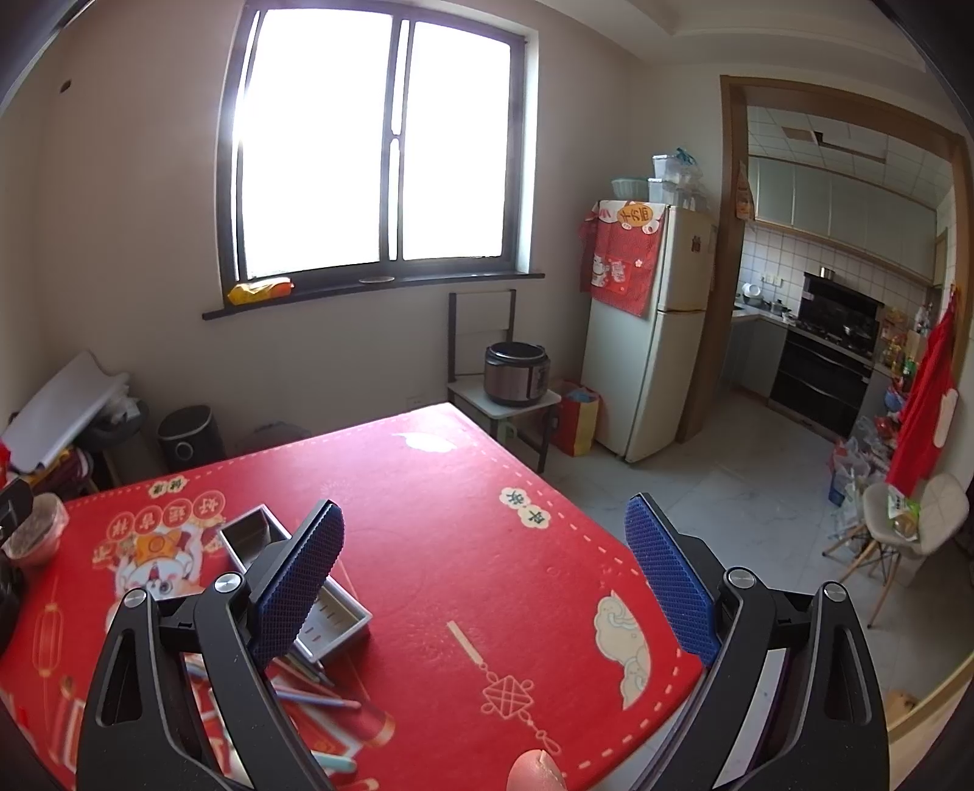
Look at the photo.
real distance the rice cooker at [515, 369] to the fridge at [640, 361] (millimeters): 696
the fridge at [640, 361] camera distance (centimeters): 173
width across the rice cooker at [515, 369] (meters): 0.27
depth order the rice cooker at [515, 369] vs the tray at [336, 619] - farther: rice cooker
